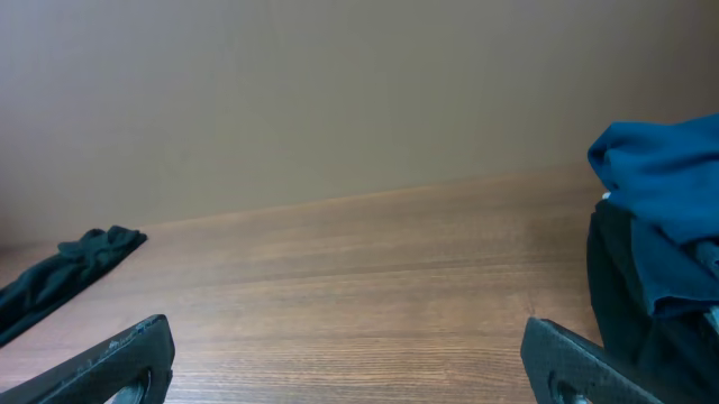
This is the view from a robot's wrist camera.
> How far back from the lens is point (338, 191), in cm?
Around 65.3 cm
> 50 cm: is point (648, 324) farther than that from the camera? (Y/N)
N
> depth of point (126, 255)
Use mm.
Around 645 mm
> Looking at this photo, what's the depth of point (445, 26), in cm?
Around 49.7 cm
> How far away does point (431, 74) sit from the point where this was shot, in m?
Around 0.531 m
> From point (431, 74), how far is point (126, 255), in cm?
Around 60.3 cm
